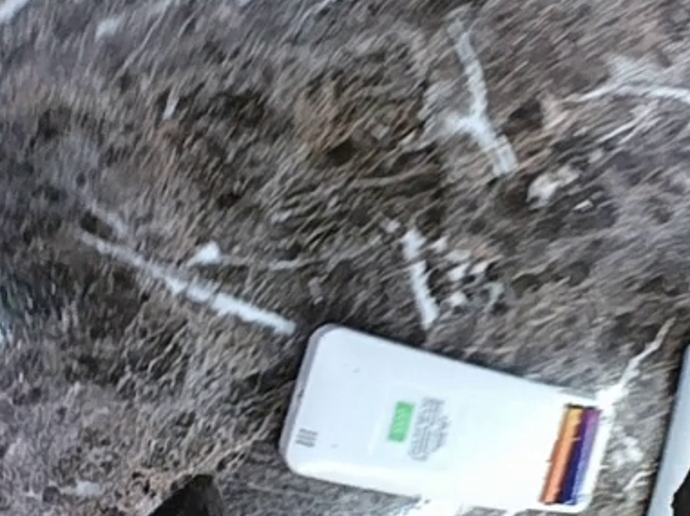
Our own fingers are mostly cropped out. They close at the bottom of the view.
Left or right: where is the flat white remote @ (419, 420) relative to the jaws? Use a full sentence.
From the hand's current position, the flat white remote @ (419, 420) is to the left.

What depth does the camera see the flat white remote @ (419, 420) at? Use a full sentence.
The range from the camera to the flat white remote @ (419, 420) is 0.215 m.

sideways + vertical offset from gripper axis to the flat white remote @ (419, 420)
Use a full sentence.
The in-plane displacement from the gripper axis to the flat white remote @ (419, 420) amounts to 0.010 m left and 0.080 m down.

